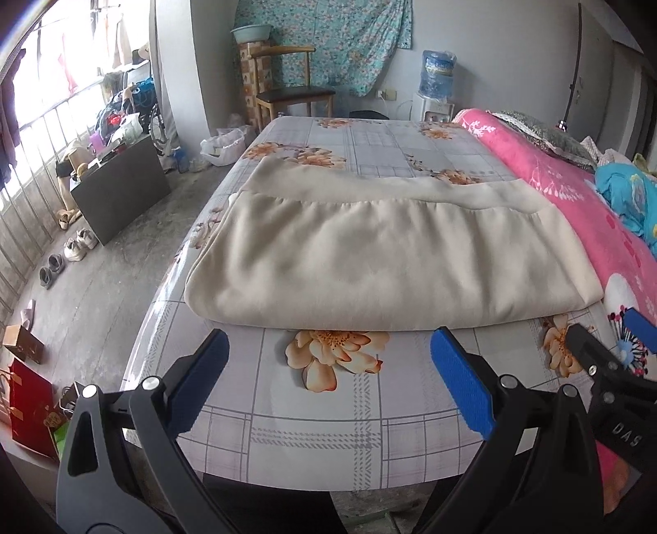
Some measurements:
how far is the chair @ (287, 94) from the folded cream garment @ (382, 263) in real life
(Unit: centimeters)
140.1 centimeters
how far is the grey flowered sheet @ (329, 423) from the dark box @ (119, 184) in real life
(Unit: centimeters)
147.2 centimeters
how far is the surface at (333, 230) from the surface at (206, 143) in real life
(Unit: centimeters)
149.8 centimeters
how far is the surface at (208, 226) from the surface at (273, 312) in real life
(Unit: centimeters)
18.1 centimeters
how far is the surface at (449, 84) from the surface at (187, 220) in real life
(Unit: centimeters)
195.4 centimeters
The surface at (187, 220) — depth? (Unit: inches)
43.4 inches
